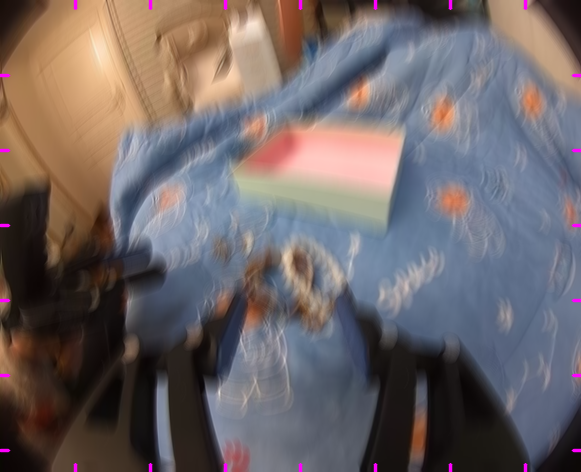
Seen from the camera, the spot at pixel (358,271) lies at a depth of 19.4 cm.
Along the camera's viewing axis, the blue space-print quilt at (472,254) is 16.7 cm out.
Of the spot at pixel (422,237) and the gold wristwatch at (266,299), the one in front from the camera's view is the gold wristwatch at (266,299).
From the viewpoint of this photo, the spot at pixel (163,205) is 32.1 cm away.
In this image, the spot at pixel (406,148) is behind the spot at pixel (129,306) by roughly 10.0 cm.
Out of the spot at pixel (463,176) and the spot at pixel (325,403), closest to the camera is the spot at pixel (325,403).
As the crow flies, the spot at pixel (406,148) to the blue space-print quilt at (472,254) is 21.3 cm.
